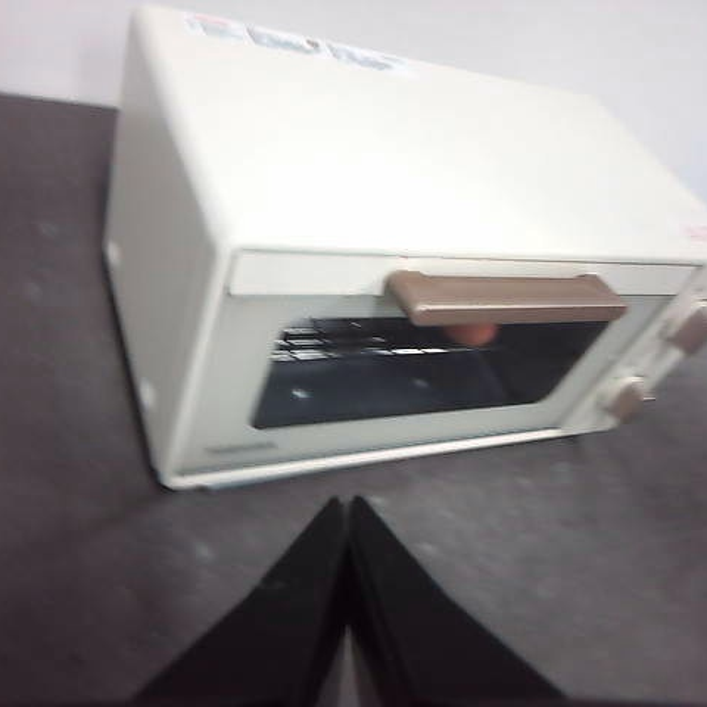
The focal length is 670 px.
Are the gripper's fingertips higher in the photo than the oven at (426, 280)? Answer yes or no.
no

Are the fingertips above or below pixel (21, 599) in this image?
above

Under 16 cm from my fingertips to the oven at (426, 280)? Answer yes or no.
no

